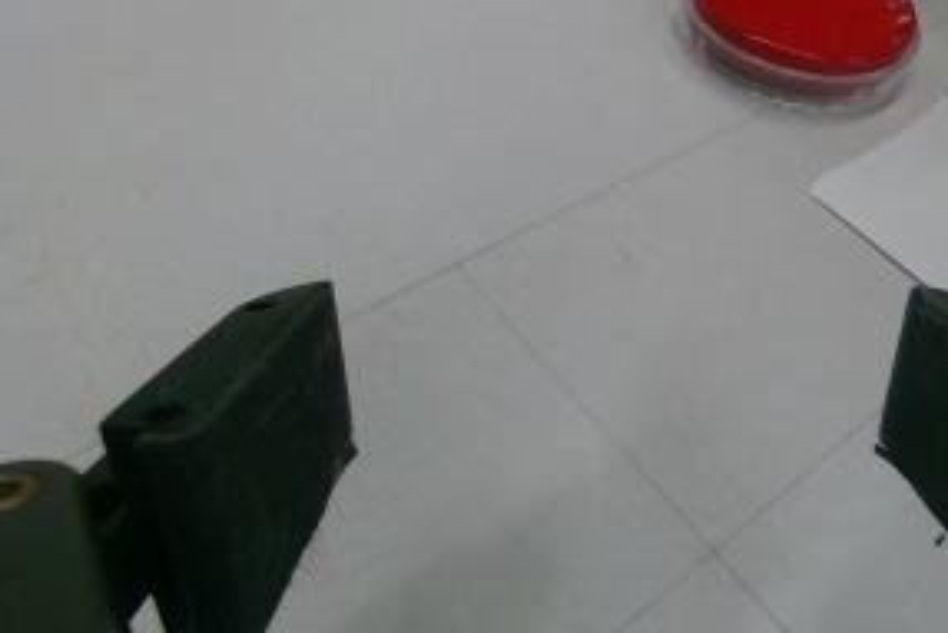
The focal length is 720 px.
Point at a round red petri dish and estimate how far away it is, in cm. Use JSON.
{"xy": [810, 48], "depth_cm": 21.9}
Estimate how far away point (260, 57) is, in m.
0.209
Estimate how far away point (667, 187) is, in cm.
20.0
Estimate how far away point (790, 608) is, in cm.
14.0
